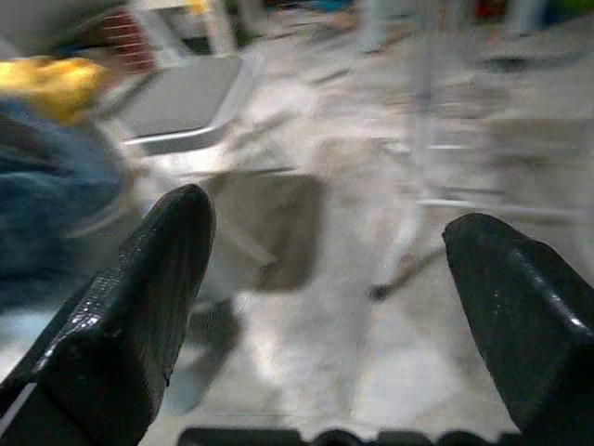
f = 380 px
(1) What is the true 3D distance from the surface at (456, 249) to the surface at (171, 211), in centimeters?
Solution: About 7.1 centimeters, straight-line.
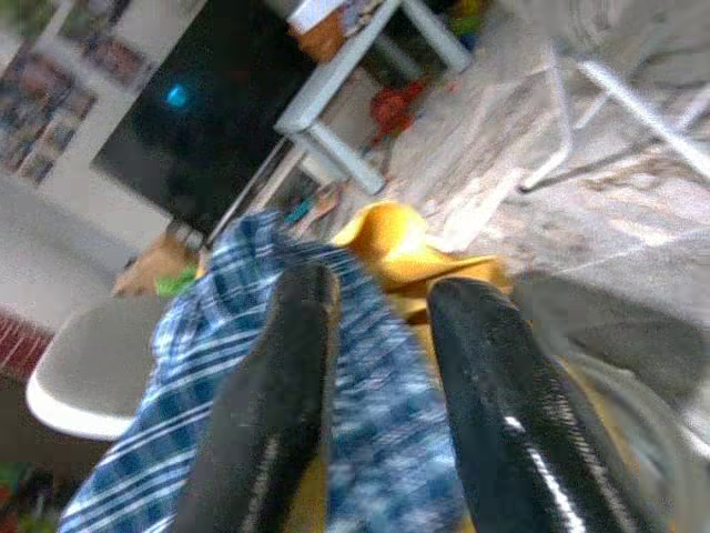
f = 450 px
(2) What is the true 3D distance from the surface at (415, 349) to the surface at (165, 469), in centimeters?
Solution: About 12.2 centimeters, straight-line.
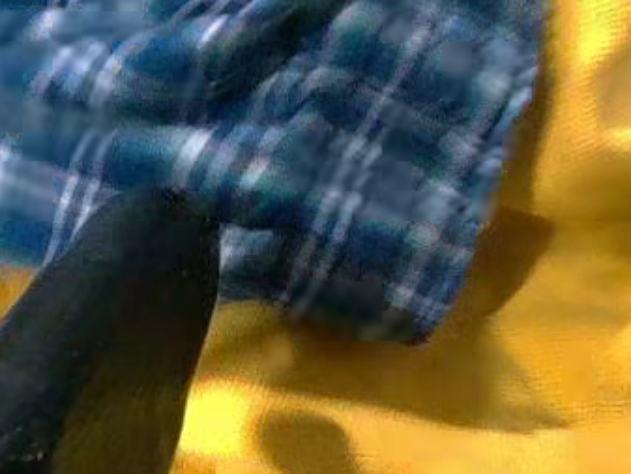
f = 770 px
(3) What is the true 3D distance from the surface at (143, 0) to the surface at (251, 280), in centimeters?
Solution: About 4.9 centimeters, straight-line.
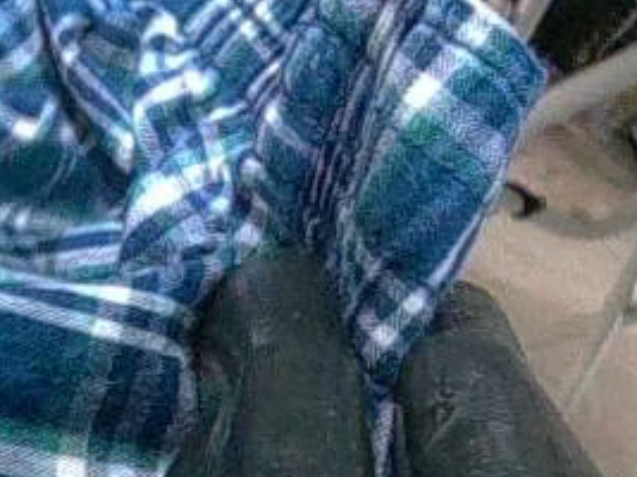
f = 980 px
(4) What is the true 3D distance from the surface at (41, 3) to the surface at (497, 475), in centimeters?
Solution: About 9.0 centimeters, straight-line.
